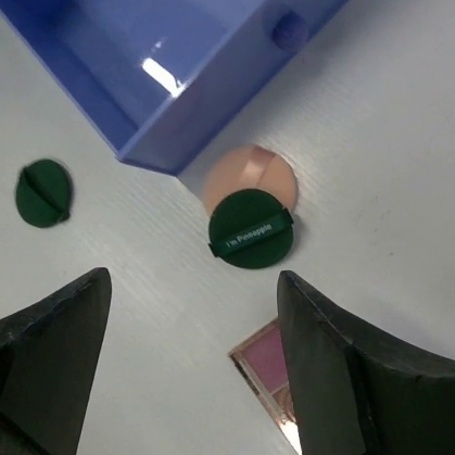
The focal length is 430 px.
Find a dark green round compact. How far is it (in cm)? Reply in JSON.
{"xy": [250, 227], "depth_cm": 25.4}
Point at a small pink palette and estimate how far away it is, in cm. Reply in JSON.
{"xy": [257, 357], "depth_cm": 26.6}
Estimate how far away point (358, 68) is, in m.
0.256
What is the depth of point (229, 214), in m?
0.260
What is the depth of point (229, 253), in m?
0.267
